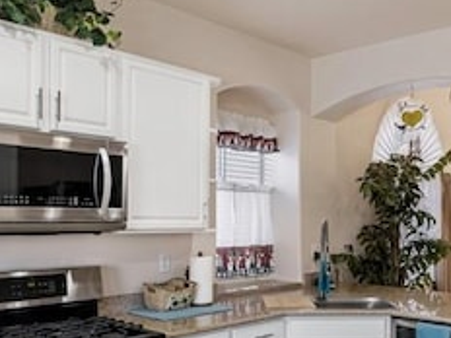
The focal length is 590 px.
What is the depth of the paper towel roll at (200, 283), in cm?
359.2
